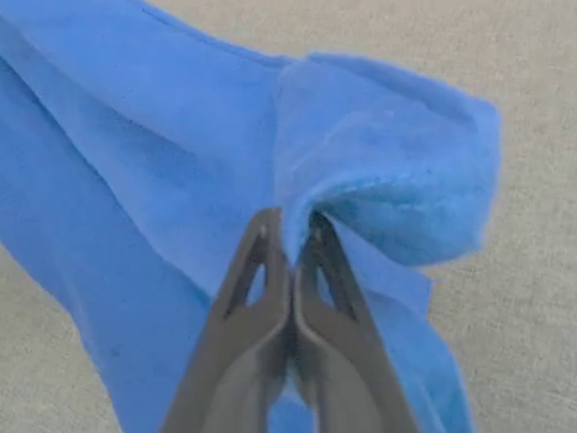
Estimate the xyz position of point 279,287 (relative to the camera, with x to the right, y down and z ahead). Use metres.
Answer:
(-0.001, 0.010, 0.090)

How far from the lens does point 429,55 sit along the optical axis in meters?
0.427

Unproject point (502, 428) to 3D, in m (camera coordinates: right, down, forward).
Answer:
(0.104, 0.102, 0.306)

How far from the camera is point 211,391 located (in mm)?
71

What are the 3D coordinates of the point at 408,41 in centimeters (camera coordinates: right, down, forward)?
(8.9, -12.9, 44.3)

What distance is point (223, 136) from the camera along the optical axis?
14.5cm

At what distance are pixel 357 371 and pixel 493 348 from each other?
0.890 ft

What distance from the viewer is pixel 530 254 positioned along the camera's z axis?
33.6 cm

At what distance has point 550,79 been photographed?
1.262 feet

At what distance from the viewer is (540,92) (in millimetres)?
382

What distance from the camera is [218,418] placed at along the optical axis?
6.7cm

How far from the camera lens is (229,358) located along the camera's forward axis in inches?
3.00

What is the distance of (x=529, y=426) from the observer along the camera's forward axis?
0.994 feet
